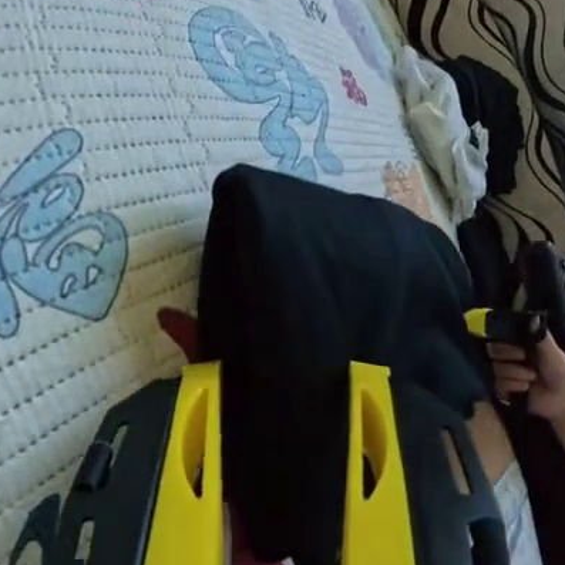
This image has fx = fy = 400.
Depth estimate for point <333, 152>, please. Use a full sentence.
Measured from the camera, point <333, 152> is 38.3 centimeters away.

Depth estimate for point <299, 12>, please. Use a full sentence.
Measured from the camera, point <299, 12> is 41.8 centimeters away.

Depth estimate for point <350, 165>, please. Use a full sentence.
Measured from the camera, point <350, 165> is 40.5 centimeters away.

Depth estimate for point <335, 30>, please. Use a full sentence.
Measured from the camera, point <335, 30> is 49.0 centimeters away.

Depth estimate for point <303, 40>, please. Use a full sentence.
Measured from the camera, point <303, 40> is 40.2 centimeters away.

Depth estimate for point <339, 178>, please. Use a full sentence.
Measured from the camera, point <339, 178> is 37.8 centimeters away.

